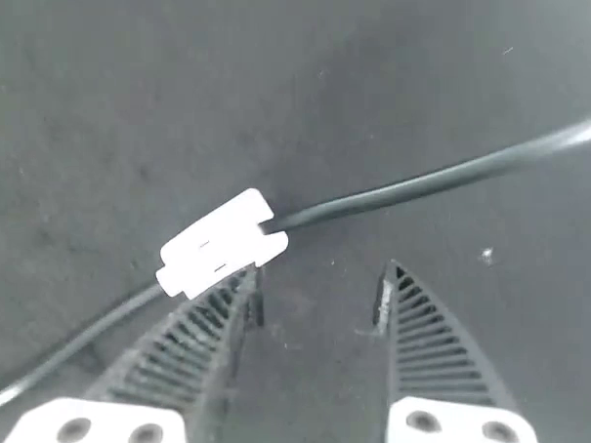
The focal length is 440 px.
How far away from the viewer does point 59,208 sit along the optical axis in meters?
0.19

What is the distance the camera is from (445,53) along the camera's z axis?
19.9 centimetres

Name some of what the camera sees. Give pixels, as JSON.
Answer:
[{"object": "white connector", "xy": [221, 242]}]

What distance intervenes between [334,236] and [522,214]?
9.5 centimetres

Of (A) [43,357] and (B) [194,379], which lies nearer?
(B) [194,379]

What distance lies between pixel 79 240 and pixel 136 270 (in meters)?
0.03

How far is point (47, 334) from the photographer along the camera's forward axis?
0.19 metres

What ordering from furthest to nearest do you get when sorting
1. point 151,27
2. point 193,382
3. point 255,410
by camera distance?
point 255,410 → point 151,27 → point 193,382

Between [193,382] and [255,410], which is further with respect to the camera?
[255,410]

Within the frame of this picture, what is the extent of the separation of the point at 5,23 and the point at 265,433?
207 millimetres

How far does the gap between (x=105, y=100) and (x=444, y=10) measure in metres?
0.15

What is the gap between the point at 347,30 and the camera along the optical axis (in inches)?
7.58

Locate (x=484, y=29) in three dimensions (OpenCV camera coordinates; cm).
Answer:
(8.5, -8.7, 20.0)

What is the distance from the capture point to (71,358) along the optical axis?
0.19 m

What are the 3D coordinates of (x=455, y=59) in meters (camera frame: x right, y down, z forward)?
(0.073, -0.074, 0.200)

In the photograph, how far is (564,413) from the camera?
0.762ft

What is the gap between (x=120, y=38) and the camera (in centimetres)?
18.2

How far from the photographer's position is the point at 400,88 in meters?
0.20
